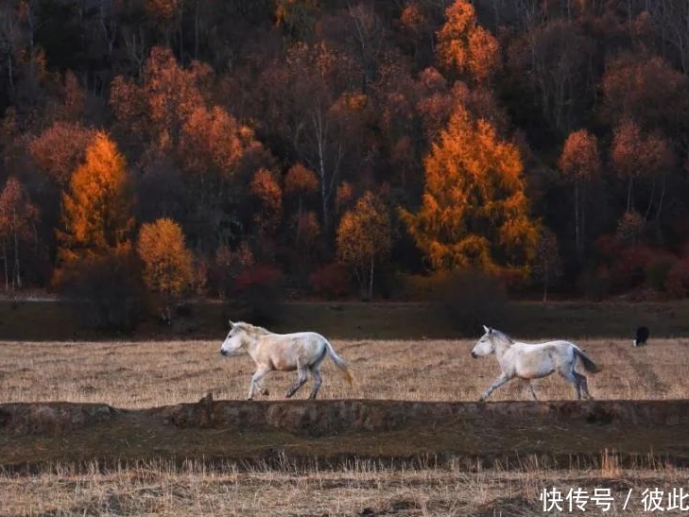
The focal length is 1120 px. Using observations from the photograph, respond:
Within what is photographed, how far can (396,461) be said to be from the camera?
59.8 feet

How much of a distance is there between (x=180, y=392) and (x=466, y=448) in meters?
9.72

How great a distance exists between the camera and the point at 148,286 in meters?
70.4

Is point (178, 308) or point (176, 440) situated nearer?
point (176, 440)

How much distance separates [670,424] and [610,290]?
2452 inches

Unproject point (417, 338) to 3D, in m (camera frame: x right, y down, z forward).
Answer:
(4.00, 4.43, 62.00)

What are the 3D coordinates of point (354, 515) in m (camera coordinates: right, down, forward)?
(0.12, 3.03, 13.24)

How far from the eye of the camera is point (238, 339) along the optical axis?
23.2 m

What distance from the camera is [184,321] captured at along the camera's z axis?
2723 inches

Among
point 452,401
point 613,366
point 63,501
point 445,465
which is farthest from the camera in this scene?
point 613,366

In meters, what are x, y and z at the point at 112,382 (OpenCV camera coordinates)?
(-6.42, 3.43, 30.79)

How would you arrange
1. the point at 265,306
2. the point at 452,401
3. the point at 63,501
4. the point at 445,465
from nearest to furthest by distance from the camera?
the point at 63,501 → the point at 445,465 → the point at 452,401 → the point at 265,306

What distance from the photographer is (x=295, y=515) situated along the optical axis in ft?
43.7

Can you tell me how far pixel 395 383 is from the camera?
94.3 feet

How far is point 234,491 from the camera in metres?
15.0

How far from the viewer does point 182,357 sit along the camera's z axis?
39761mm

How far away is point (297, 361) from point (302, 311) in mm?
47804

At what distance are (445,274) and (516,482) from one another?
56341mm

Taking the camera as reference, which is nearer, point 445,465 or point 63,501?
point 63,501

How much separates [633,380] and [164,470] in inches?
633

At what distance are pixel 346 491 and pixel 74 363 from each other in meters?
25.5

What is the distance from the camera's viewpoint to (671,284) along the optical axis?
74.7 metres

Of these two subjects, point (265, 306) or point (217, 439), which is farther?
point (265, 306)
